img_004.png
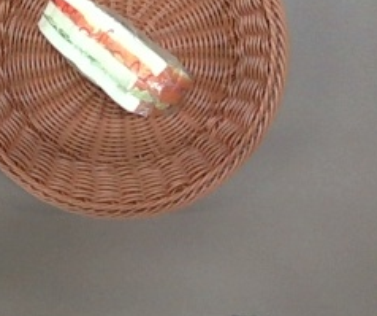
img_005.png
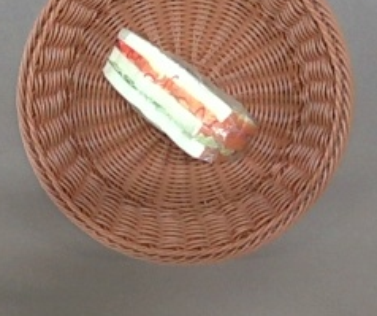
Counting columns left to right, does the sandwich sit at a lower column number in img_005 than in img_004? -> no
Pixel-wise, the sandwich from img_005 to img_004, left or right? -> left
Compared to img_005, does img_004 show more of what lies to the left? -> no
